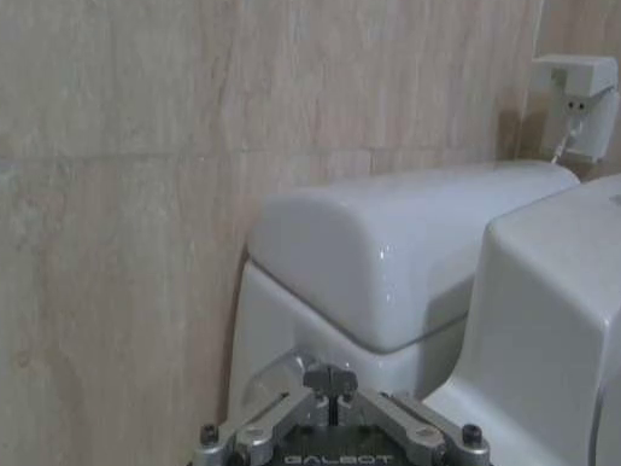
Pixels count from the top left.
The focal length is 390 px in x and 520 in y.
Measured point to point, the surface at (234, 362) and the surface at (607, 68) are 0.653 m apart.
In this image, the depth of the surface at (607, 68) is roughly 0.606 m.
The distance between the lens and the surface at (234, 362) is 0.350 m.
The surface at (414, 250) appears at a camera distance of 0.254 m.
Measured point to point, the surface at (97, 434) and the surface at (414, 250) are 0.257 m apart.
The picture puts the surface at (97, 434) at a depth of 0.293 m.
